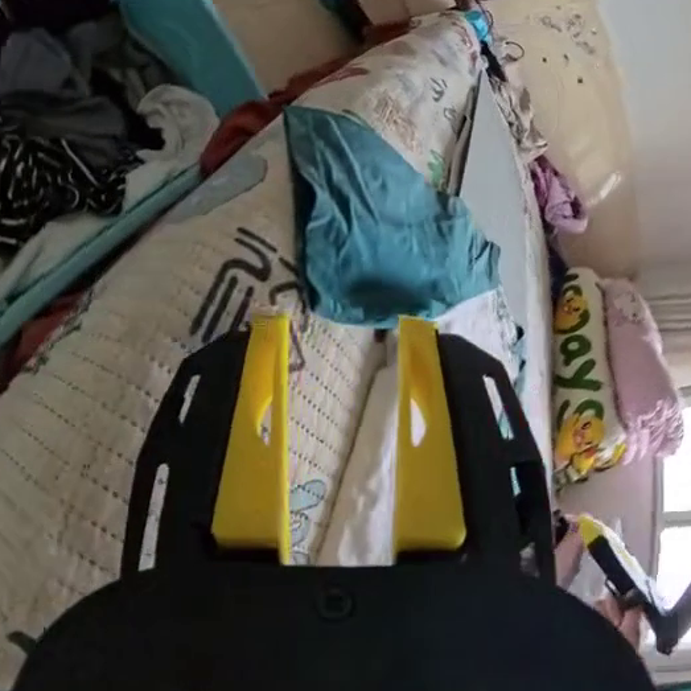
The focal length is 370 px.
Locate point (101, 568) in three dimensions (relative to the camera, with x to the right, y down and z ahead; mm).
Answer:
(-90, 85, 107)

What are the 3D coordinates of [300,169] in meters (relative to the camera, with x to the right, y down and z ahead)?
(-0.029, -0.114, 0.223)

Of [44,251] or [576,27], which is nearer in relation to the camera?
[44,251]

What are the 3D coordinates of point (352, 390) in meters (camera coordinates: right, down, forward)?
(0.004, 0.028, 0.230)

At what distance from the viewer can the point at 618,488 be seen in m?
1.527

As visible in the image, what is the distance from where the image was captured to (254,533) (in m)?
0.064

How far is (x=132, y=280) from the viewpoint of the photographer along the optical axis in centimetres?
17.2

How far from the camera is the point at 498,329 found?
52.6 cm

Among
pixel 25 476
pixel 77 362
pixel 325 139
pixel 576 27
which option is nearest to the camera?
pixel 25 476

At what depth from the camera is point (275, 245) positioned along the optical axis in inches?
8.07

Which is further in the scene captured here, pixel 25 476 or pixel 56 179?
pixel 56 179

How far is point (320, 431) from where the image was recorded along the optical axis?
0.664 feet

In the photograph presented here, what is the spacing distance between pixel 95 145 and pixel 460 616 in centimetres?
52.8

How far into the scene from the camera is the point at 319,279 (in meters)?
0.214

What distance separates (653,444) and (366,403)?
69.14 inches

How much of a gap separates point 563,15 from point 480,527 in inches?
84.89

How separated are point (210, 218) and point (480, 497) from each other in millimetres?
196

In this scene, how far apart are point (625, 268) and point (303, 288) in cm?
276.5

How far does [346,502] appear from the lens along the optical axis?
205mm

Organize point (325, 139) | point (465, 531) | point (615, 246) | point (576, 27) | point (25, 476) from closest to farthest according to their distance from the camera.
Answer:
point (465, 531)
point (25, 476)
point (325, 139)
point (576, 27)
point (615, 246)

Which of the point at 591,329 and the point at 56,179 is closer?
the point at 56,179

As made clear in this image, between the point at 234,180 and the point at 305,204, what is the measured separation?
53mm

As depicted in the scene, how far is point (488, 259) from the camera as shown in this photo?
1.667 feet
